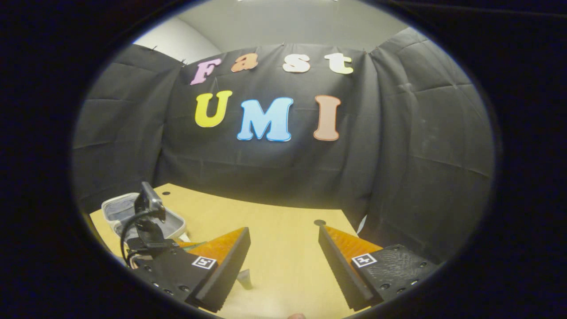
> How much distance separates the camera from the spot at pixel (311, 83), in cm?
76.1cm
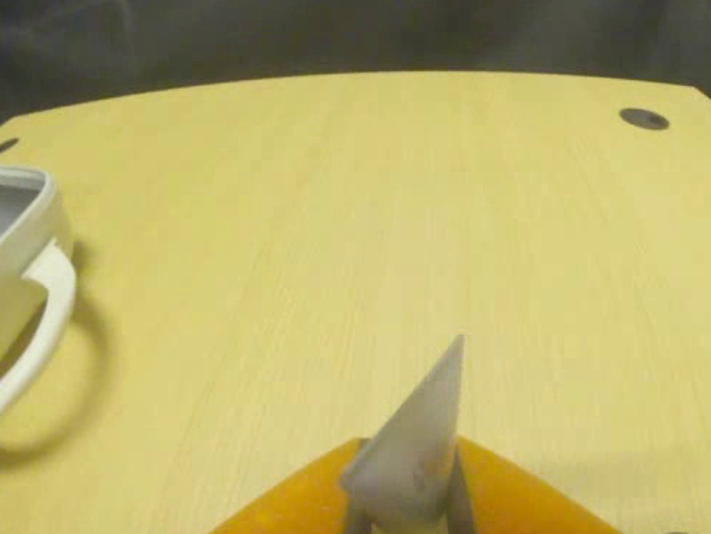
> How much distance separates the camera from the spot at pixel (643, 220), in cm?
28.3cm
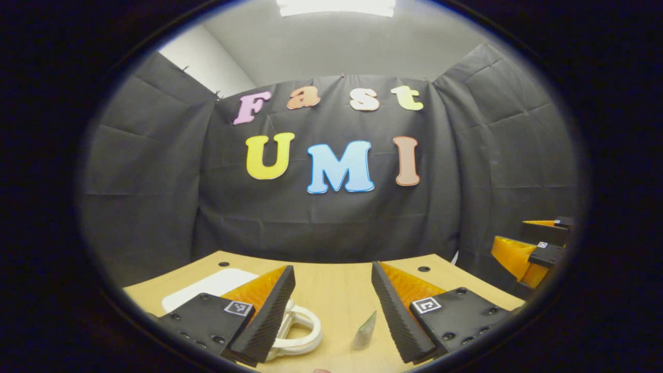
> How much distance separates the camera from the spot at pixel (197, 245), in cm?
111.3cm
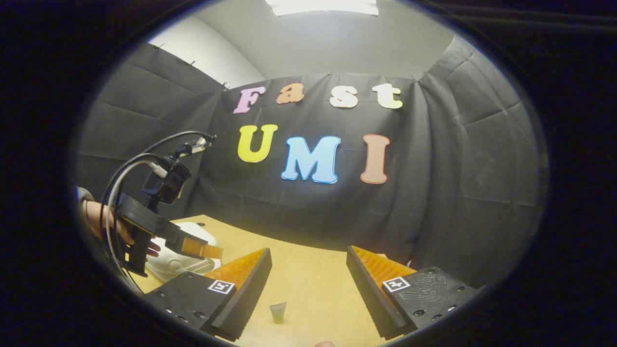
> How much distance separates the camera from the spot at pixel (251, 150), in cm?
101.0cm
